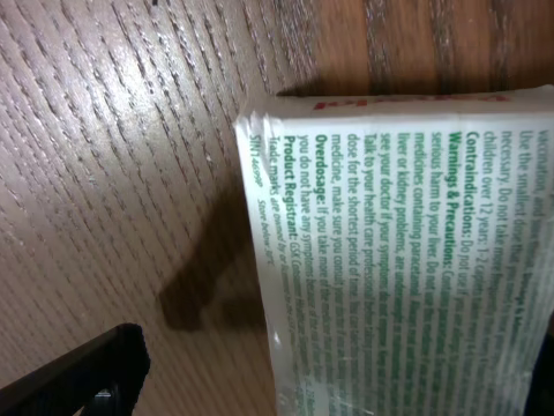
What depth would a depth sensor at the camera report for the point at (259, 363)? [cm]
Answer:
approx. 11.1 centimetres
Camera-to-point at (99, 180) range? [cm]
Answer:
approx. 9.1 centimetres
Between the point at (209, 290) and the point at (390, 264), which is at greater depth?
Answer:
the point at (209, 290)
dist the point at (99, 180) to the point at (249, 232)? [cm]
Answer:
approx. 3.7 centimetres
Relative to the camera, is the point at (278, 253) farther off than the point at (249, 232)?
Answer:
nope
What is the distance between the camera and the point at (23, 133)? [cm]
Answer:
approx. 8.8 centimetres
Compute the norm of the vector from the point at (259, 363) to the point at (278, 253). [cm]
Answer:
approx. 6.3 centimetres
